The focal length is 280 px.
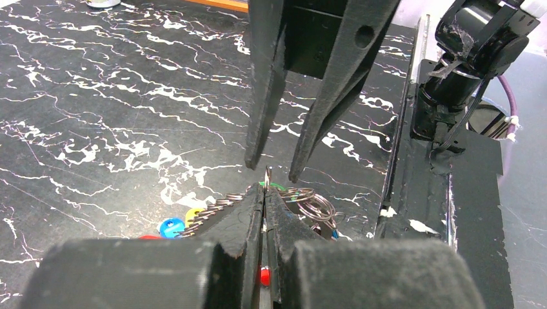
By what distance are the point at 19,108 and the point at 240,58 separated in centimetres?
30.4

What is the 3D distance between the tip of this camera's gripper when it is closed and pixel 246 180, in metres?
0.158

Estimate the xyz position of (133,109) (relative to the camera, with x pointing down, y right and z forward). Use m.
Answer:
(-0.063, -0.175, 0.361)

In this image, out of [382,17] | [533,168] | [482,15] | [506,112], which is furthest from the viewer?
[506,112]

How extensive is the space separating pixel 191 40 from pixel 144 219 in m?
0.332

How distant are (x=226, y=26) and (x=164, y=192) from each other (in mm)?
357

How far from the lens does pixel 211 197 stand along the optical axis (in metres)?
0.290

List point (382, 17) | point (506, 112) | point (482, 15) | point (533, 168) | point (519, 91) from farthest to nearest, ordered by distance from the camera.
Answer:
point (519, 91)
point (506, 112)
point (533, 168)
point (482, 15)
point (382, 17)

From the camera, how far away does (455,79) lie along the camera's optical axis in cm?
36.1

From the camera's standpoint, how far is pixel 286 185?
30.6 cm

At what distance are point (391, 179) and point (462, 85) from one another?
169mm

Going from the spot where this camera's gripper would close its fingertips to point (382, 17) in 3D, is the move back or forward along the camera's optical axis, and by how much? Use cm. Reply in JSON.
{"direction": "back", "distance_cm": 3.2}

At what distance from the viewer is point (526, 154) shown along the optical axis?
364 mm

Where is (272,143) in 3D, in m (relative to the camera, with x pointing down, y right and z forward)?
(-0.017, 0.005, 0.342)

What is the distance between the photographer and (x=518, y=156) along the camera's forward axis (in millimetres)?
361

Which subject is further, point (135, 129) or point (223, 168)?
point (135, 129)

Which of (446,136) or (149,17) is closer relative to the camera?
(446,136)

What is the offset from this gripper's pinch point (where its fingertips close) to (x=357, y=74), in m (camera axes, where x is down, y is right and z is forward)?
(-0.064, 0.052, 0.005)

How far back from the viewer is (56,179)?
0.944ft

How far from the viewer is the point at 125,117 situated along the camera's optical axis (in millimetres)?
350

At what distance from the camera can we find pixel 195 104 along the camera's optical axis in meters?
0.375

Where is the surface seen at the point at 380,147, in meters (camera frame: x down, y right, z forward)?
(-0.013, 0.142, 0.353)

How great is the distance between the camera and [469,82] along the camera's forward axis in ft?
1.173

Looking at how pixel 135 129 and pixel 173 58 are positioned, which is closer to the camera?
pixel 135 129

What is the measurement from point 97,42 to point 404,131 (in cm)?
49.2

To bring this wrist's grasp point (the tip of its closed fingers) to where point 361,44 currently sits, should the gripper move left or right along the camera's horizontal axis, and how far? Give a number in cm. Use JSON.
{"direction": "right", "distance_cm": 4.4}

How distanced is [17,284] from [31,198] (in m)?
0.084
